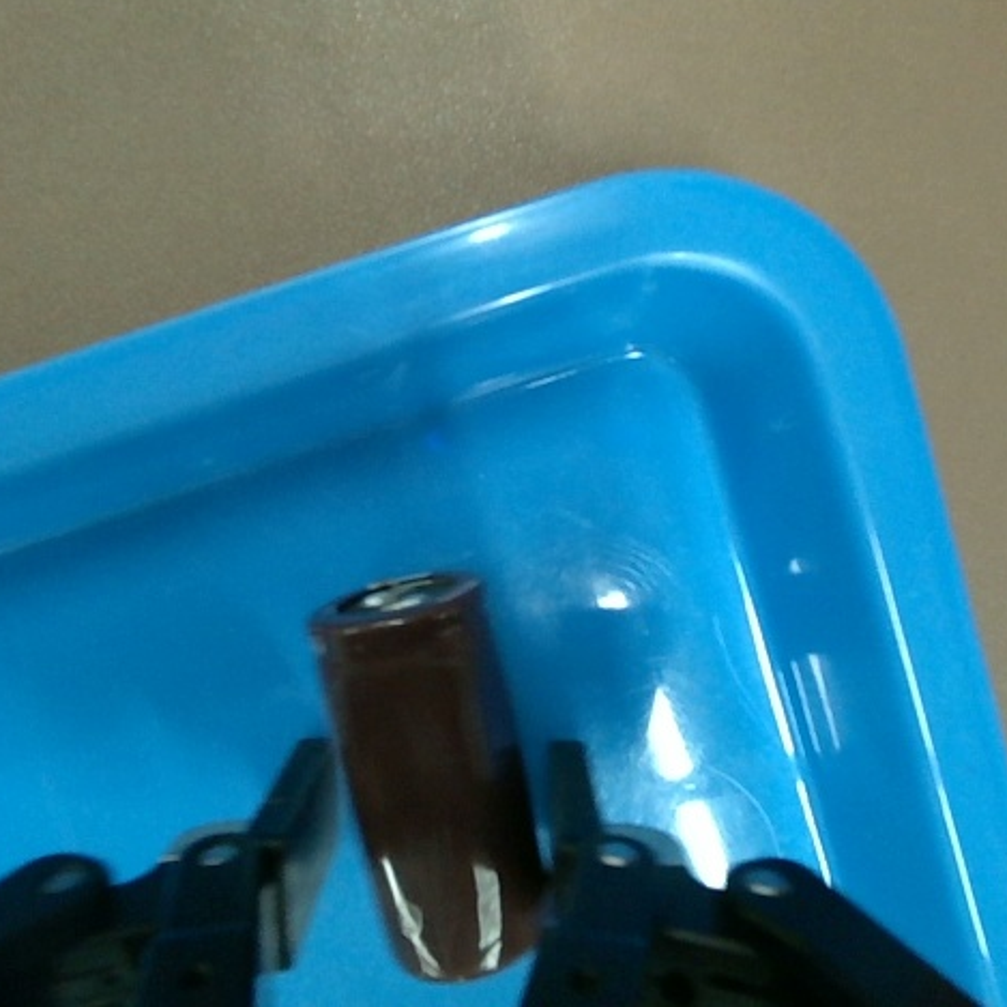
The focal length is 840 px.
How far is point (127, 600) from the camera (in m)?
0.151
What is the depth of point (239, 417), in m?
0.126
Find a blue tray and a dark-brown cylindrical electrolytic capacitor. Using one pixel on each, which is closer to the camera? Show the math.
Blue tray: at (619, 396), depth: about 15.0 cm
Dark-brown cylindrical electrolytic capacitor: at (409, 662), depth: about 12.5 cm
Comparison: 12.5 < 15.0
Closer: dark-brown cylindrical electrolytic capacitor
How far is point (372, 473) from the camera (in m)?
0.150
